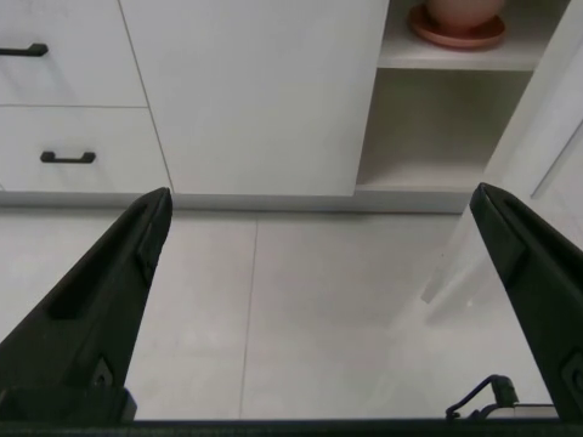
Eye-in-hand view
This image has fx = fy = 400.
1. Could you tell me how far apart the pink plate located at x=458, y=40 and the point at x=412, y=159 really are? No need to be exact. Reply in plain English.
The direct distance between the pink plate located at x=458, y=40 and the point at x=412, y=159 works out to 287 millimetres.
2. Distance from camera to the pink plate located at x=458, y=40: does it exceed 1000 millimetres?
Nope
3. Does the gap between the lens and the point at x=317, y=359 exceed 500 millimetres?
Yep
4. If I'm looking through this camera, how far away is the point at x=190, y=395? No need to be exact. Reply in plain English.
The range from the camera to the point at x=190, y=395 is 679 millimetres.
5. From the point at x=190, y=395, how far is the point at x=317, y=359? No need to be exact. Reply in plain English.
The distance of the point at x=190, y=395 from the point at x=317, y=359 is about 227 millimetres.
